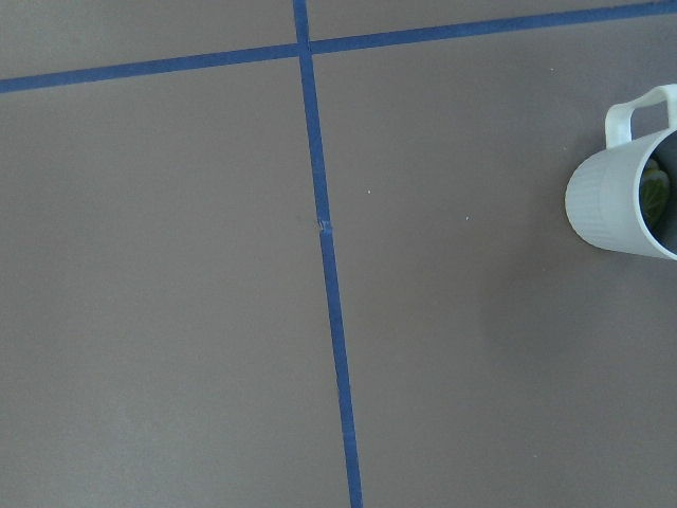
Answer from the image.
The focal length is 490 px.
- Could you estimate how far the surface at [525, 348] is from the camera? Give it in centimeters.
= 38.5
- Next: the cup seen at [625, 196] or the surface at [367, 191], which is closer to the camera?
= cup seen at [625, 196]
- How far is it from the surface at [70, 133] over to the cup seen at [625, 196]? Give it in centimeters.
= 39.0
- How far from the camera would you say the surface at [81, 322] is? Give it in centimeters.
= 38.5
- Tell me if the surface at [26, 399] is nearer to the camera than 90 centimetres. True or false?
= True.
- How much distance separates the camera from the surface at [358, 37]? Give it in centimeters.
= 37.1
